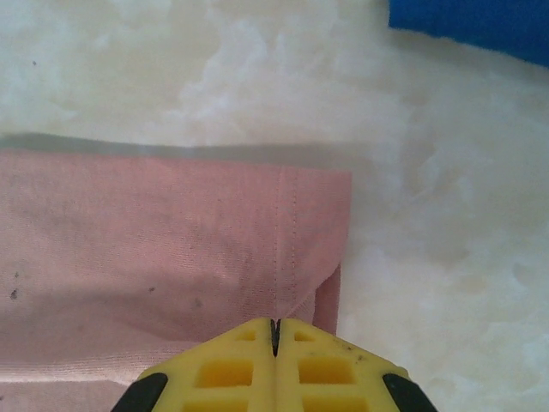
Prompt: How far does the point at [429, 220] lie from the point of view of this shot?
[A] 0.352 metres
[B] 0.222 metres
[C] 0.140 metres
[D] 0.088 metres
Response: C

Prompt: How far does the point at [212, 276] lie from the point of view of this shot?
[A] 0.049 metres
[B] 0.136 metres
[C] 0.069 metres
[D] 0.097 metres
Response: B

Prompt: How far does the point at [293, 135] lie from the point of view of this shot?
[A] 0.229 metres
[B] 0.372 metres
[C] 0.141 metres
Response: C

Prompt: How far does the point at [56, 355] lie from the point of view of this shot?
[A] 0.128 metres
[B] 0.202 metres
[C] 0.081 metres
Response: A

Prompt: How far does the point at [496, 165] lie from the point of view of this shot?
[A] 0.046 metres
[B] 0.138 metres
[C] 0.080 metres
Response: B

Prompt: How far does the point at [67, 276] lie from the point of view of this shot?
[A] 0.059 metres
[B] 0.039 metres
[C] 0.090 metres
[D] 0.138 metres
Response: D

